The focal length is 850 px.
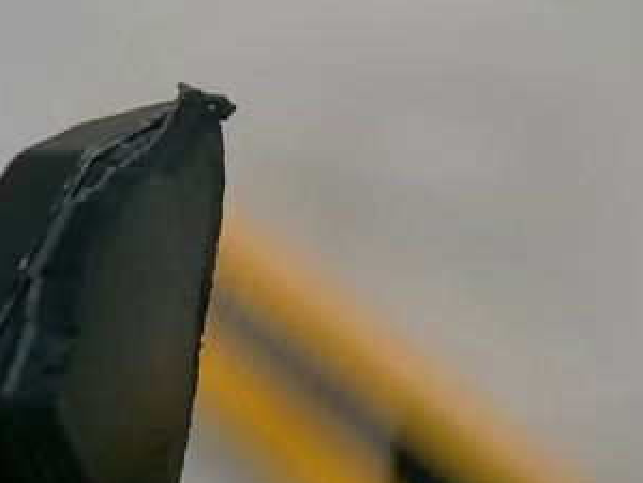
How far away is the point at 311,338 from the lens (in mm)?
163

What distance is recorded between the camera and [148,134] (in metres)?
0.083

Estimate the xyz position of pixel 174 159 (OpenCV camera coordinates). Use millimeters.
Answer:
(-14, -8, 82)

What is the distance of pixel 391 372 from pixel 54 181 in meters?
0.098

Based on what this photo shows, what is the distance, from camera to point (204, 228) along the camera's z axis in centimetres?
9.5

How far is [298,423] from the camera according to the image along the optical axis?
15.9 cm

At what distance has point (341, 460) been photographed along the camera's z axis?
154 millimetres

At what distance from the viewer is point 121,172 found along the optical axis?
72 millimetres

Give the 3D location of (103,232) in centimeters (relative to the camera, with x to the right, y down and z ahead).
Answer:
(-1.6, -0.1, 6.7)

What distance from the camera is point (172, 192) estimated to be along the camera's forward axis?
82 millimetres

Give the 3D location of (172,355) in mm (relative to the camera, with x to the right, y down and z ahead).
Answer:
(-13, 10, 81)

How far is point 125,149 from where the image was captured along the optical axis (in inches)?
3.02

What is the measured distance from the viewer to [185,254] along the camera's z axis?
86mm
